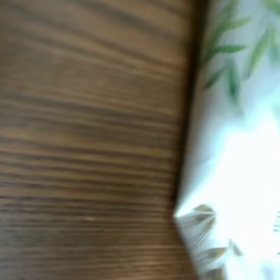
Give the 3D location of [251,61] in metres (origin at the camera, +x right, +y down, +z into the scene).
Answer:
(0.037, -0.026, 0.117)

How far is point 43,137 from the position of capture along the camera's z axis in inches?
4.71

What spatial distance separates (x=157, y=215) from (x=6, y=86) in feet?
0.275

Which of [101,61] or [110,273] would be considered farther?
[110,273]

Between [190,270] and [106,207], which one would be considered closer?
[106,207]

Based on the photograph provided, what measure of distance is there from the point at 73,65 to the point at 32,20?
19 mm

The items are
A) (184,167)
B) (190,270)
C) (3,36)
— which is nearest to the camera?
(3,36)

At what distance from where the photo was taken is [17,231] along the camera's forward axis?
127 mm

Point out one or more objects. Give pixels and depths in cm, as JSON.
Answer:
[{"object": "white tube", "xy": [276, 108], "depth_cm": 12.3}]

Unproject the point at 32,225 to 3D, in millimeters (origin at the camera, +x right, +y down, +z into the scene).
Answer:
(-38, 30, 129)

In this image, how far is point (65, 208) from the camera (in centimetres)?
13.3

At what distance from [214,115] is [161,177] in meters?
0.037

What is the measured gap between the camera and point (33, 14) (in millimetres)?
104

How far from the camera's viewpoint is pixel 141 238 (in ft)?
0.514

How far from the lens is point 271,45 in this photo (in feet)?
0.369

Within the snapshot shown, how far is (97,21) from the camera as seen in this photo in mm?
115

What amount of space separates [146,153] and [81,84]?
4.0cm

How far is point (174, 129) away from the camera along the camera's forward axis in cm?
14.6
